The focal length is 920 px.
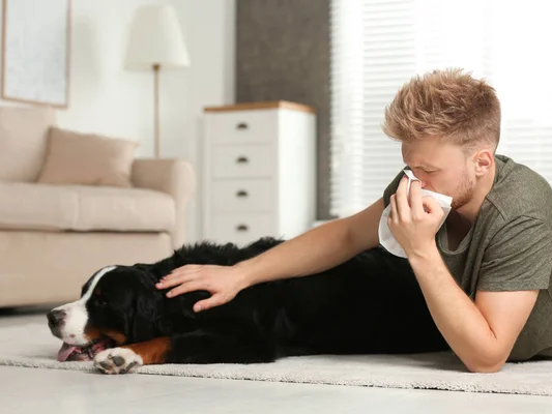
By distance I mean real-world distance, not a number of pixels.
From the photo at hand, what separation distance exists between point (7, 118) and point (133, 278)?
2905 millimetres

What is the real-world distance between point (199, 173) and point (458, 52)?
2006 mm

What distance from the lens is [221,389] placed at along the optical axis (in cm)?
179

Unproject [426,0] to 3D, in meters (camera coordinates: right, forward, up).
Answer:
(1.03, 6.26, 1.41)

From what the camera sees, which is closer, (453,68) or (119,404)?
(119,404)

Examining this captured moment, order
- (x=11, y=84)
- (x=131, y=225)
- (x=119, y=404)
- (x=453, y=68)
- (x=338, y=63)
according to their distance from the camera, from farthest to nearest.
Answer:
(x=338, y=63) > (x=11, y=84) > (x=131, y=225) > (x=453, y=68) > (x=119, y=404)

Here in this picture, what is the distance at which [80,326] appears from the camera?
2071 mm

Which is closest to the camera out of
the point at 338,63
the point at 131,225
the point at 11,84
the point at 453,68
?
the point at 453,68

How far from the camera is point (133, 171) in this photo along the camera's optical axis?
4.94 meters

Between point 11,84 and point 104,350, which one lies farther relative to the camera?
point 11,84

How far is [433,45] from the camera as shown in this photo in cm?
626

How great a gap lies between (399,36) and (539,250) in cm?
463

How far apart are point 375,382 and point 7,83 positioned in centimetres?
425

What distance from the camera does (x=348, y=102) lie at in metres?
6.50

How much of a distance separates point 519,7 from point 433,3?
0.58 metres

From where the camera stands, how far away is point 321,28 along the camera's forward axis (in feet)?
21.5

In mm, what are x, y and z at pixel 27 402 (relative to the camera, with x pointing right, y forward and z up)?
(-451, 1667, -354)

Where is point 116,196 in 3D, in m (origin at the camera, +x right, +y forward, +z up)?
(-0.75, 4.32, 0.05)

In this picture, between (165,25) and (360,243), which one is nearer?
(360,243)

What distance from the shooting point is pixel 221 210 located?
620 centimetres

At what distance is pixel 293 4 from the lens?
664cm

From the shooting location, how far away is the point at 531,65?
598cm

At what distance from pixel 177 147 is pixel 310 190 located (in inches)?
42.8
